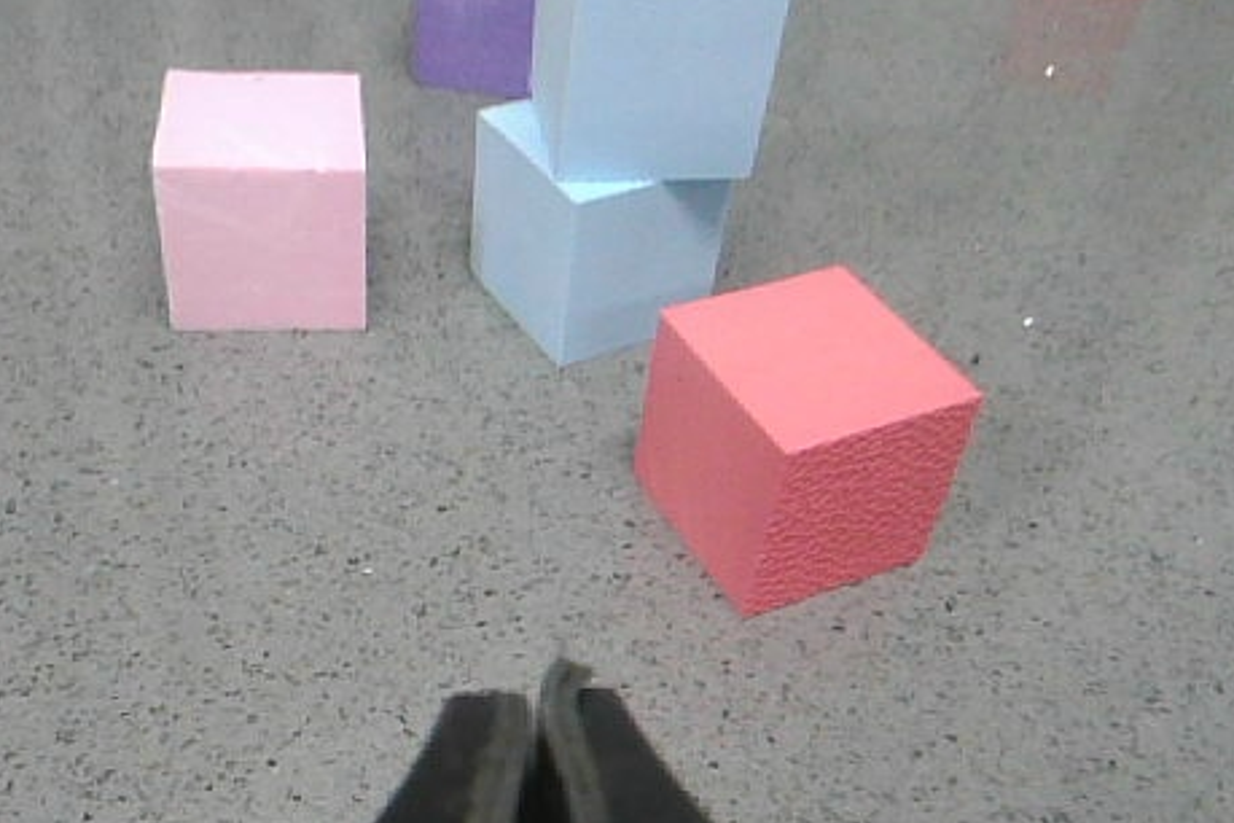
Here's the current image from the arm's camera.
width across the pink cube @ (805, 431): 4 in
the pink cube @ (805, 431) depth: 12 in
estimated depth of the blue block @ (584, 262): 16 in
